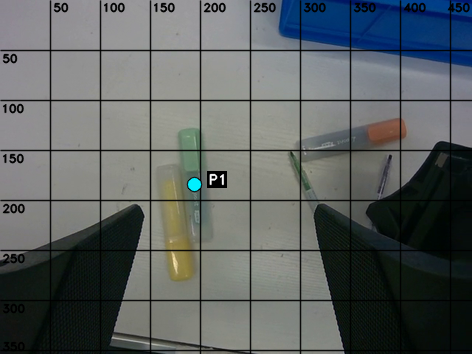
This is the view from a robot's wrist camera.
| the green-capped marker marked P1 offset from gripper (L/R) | 3.8 centimetres to the left |
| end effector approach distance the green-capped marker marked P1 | 11.0 centimetres |
